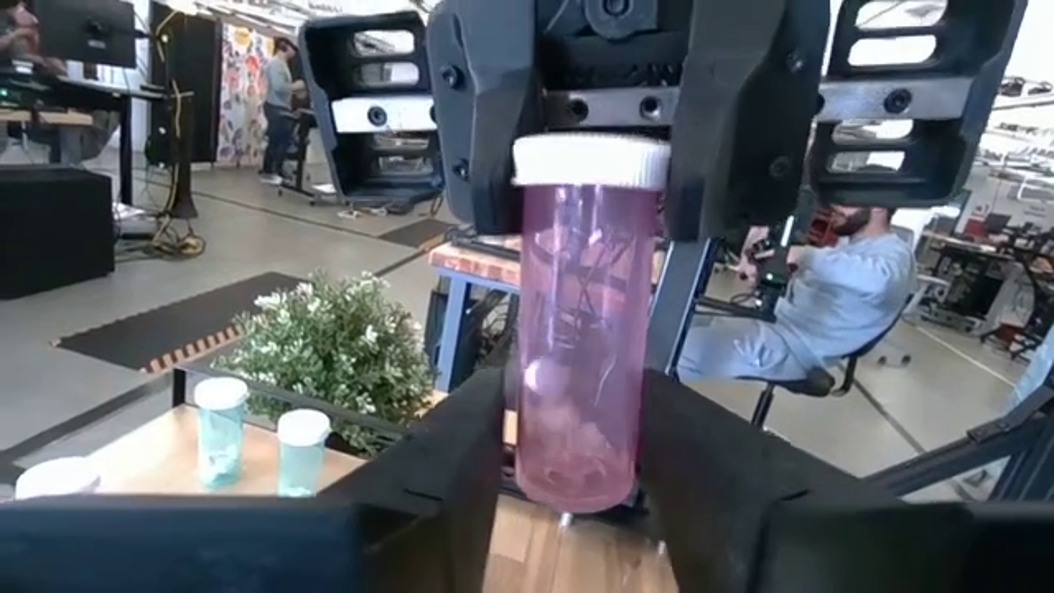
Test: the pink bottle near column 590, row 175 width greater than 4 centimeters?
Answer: no
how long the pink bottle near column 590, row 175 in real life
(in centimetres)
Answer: Maybe 6.9 centimeters.
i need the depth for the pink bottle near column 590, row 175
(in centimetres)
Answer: 8.9 centimeters from the camera.
